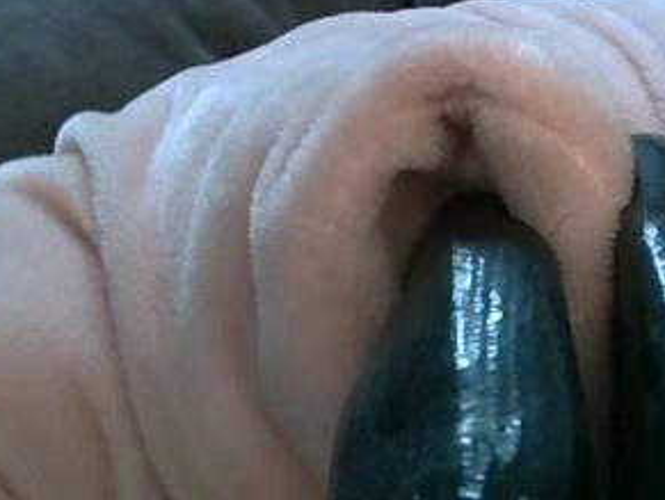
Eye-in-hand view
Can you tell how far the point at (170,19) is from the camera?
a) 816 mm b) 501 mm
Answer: b
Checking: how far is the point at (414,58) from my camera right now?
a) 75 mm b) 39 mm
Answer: a
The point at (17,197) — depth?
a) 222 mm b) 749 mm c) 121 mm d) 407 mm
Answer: c
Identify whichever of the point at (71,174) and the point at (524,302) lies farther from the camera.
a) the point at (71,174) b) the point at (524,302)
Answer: a
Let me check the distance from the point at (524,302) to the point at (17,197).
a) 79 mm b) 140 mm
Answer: a
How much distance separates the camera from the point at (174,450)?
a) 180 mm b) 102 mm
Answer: b
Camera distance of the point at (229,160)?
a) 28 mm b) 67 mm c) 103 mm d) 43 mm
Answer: c
